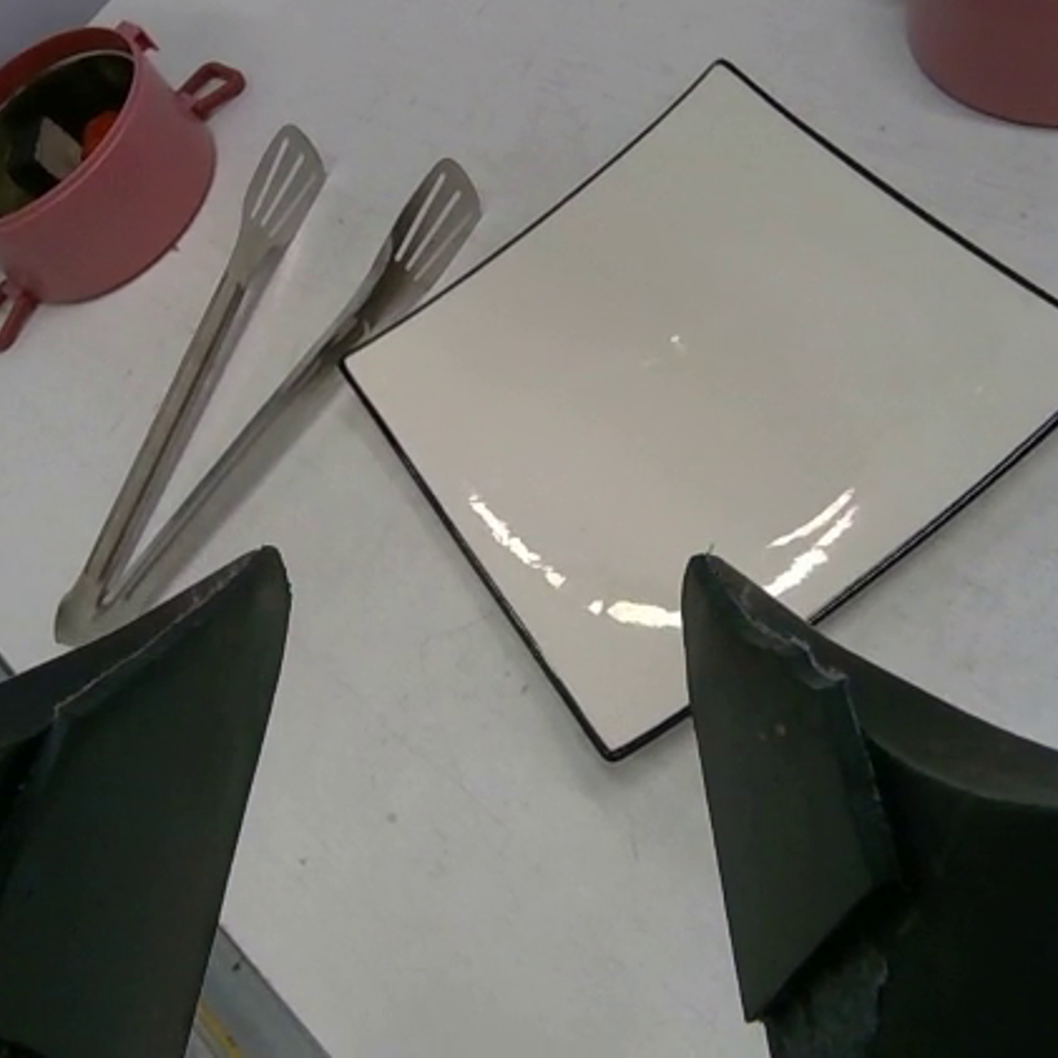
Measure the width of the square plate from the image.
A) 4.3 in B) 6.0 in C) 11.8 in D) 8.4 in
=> D) 8.4 in
